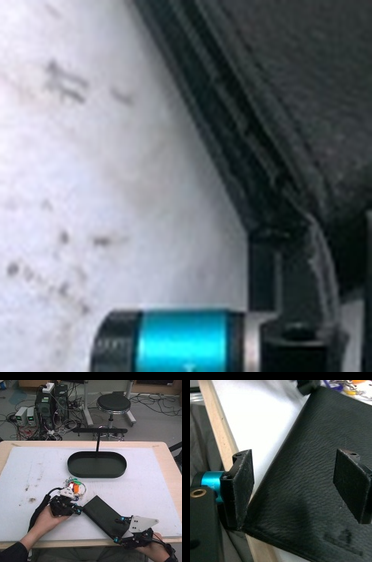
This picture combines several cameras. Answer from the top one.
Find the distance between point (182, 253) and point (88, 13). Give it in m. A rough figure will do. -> 0.05 meters
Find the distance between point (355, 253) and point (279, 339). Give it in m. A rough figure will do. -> 0.03 meters
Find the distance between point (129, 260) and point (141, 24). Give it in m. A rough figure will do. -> 0.05 meters
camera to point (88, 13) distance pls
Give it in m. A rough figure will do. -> 0.15 meters
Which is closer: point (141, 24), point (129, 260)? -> Point (129, 260)
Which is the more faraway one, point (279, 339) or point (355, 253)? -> Point (355, 253)
